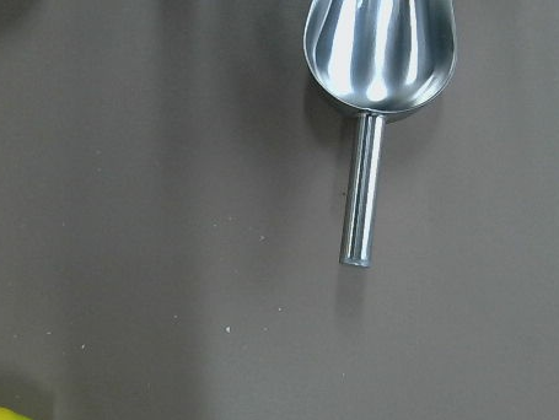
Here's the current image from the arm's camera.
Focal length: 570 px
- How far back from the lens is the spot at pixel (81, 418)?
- roughly 37.9 centimeters
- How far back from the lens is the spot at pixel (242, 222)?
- roughly 38.8 centimeters
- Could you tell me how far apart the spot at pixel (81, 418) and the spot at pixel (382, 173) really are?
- roughly 26.1 centimeters
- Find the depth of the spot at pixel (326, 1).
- roughly 36.7 centimeters
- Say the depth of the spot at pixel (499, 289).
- roughly 38.8 centimeters
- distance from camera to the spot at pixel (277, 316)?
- roughly 38.5 centimeters
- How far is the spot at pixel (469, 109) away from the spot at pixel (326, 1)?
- roughly 12.5 centimeters
